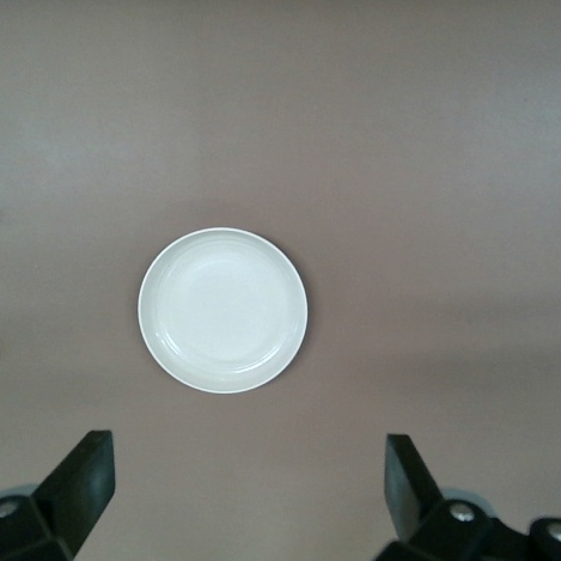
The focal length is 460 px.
Q: If the gripper were to line up with the plate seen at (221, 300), would it shift left or right?
A: Left
Q: What is the remaining forward travel for the fingers to reach the plate? No need to be exact.
A: 40 cm
